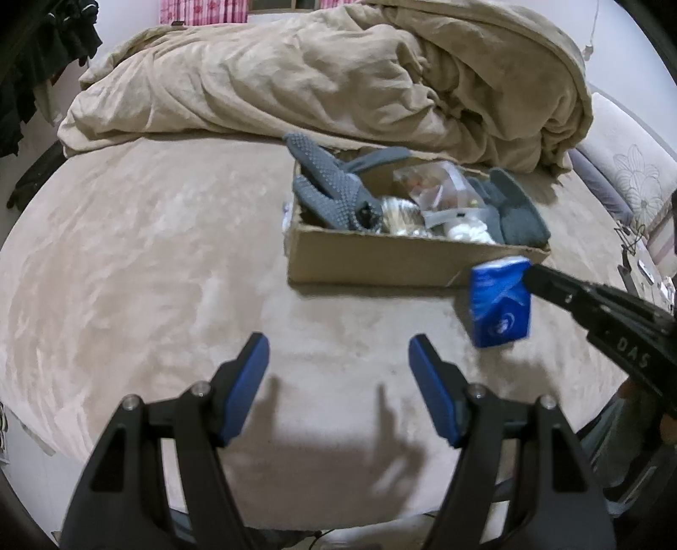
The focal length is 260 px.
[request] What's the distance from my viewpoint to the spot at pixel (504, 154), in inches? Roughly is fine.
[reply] approx. 16 inches
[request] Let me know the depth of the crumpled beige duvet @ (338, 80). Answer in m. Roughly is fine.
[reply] approx. 0.28 metres
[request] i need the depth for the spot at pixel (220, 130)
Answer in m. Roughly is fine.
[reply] approx. 0.34 metres
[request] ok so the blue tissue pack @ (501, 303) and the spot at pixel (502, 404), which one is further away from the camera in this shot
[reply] the blue tissue pack @ (501, 303)
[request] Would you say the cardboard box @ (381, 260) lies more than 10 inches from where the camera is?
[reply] no
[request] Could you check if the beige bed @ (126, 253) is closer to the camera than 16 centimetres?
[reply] no
